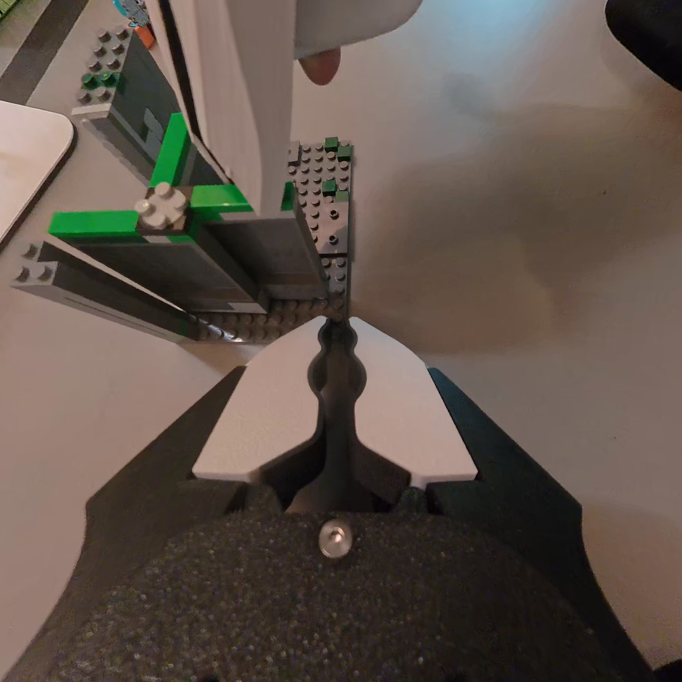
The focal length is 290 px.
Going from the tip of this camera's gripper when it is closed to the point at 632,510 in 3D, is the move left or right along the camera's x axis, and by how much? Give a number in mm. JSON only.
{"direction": "right", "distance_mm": 116}

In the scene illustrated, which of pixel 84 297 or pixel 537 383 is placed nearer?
pixel 84 297

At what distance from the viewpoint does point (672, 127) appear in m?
0.152

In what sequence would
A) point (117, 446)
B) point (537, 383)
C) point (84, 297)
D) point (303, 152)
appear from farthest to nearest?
point (303, 152) > point (117, 446) > point (537, 383) > point (84, 297)

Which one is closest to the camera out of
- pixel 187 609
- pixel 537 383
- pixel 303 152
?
pixel 187 609

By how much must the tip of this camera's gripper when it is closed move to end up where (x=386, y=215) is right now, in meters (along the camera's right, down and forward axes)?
(0.027, -0.063, 0.020)

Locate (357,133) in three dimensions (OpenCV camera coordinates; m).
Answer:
(0.011, -0.132, 0.182)

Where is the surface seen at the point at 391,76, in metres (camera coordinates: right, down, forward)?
(0.034, -0.175, 0.190)

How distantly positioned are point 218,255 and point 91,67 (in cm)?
9.1

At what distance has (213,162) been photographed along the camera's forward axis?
84 mm

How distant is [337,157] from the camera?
0.175 metres

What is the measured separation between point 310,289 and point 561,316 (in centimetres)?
12.0

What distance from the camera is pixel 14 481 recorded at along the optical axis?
15.3 centimetres

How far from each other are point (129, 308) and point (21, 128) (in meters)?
0.252

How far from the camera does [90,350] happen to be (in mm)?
168

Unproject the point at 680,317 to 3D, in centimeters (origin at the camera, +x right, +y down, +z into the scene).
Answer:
(15.2, -1.0, 12.8)

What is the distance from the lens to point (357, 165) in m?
0.176

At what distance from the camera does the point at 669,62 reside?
15.5 centimetres

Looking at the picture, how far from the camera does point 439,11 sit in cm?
19.9

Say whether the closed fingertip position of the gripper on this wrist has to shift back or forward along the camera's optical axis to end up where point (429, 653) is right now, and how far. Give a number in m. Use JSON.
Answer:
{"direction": "back", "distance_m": 0.106}

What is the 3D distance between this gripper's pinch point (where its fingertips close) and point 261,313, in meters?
0.044

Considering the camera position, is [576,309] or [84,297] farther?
[576,309]

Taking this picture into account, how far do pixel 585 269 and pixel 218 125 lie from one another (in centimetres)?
16.6

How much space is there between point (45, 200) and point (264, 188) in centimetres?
24.3

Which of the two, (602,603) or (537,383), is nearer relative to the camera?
(602,603)

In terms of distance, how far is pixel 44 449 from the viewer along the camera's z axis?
155mm

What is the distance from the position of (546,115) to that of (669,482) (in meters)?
0.194
